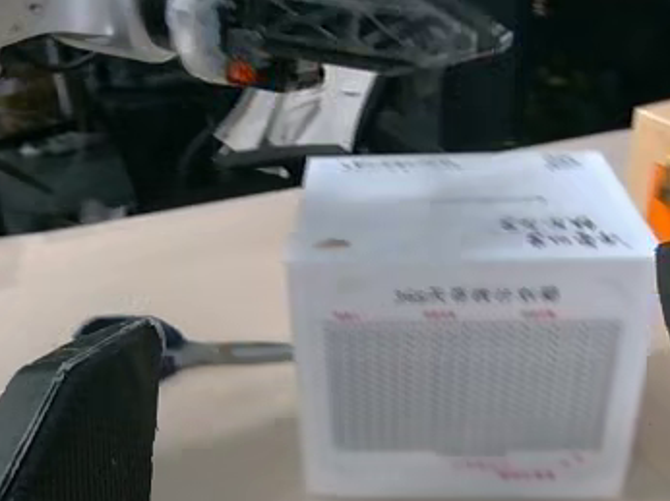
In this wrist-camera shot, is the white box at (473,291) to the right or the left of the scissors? Right
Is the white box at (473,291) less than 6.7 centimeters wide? No
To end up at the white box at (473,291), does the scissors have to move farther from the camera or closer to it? Closer
